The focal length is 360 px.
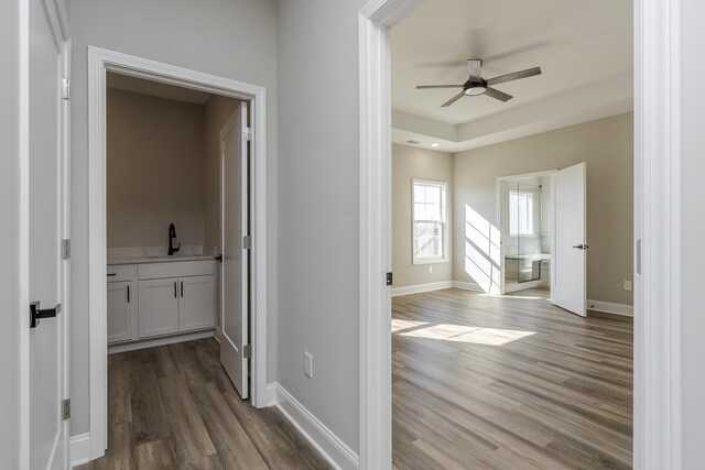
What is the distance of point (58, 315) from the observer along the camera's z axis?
1.59 meters

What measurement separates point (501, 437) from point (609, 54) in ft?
12.7

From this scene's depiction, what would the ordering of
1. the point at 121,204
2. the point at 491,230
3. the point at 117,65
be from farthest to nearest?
the point at 491,230 → the point at 121,204 → the point at 117,65

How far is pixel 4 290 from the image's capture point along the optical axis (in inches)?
33.5

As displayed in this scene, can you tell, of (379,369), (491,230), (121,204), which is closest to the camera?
(379,369)

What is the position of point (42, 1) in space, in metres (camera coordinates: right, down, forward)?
(-1.11, -0.84, 1.27)

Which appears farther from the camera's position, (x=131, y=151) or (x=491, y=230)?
(x=491, y=230)

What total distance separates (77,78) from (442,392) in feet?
9.58

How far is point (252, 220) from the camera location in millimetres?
2379

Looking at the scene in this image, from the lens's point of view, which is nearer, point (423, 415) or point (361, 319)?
point (361, 319)

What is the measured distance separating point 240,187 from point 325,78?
3.31 ft

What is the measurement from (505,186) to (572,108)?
1.97 meters

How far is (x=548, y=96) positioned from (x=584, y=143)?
38.3 inches

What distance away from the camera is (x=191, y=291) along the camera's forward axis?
370 cm

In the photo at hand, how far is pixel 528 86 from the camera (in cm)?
443

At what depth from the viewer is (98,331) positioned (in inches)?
73.6

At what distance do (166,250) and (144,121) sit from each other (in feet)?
4.98

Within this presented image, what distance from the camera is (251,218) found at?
240 cm

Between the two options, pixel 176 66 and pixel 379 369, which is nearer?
pixel 379 369

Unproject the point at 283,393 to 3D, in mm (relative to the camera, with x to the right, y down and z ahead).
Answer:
(-450, 1037, 2322)

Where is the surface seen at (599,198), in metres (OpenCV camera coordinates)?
(3.50, -0.51, 5.03)

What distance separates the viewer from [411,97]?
15.9ft

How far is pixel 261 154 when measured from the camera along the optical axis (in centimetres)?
235
